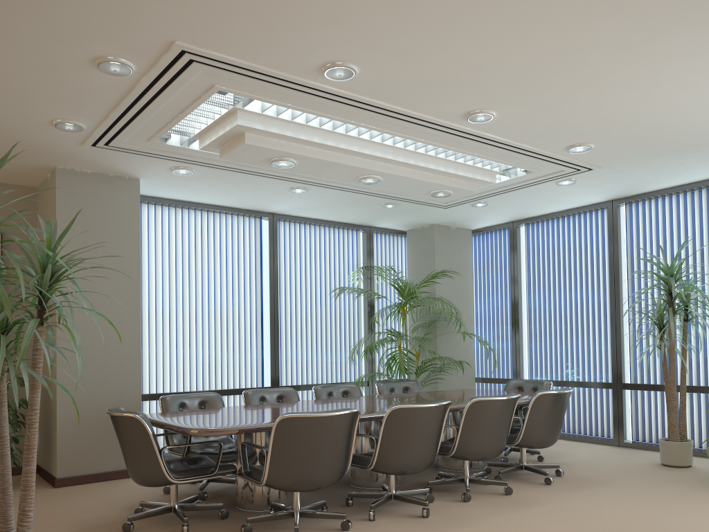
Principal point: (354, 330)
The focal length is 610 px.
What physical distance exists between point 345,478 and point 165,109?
363cm

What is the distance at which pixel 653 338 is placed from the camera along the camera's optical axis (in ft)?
23.9

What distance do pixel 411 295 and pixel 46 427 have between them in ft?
15.3

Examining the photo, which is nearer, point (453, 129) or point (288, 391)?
point (453, 129)

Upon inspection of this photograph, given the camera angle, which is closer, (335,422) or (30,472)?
(30,472)

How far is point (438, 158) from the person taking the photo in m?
5.78

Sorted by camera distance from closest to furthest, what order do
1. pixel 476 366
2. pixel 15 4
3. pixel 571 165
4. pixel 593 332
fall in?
pixel 15 4, pixel 571 165, pixel 593 332, pixel 476 366

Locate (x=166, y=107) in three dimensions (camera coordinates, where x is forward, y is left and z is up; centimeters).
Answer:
(445, 137, 163)

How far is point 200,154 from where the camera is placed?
5525mm

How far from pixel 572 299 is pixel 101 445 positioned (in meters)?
6.00

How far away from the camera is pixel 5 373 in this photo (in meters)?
2.31

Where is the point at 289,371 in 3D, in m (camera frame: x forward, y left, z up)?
(8.18, 0.88, -0.54)

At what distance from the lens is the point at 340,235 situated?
877 cm

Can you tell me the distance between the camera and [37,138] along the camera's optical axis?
505 cm

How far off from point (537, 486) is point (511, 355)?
147 inches

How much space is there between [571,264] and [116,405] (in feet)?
19.4

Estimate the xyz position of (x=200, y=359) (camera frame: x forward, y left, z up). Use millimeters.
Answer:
(7431, 1875, -351)

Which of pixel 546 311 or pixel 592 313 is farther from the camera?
pixel 546 311

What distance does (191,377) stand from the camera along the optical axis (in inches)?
289

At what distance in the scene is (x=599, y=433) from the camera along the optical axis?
7817mm

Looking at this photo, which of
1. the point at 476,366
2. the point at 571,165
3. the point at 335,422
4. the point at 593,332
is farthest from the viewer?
the point at 476,366

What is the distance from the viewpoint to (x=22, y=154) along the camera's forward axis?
5.44 meters

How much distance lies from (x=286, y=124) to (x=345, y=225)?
3913mm
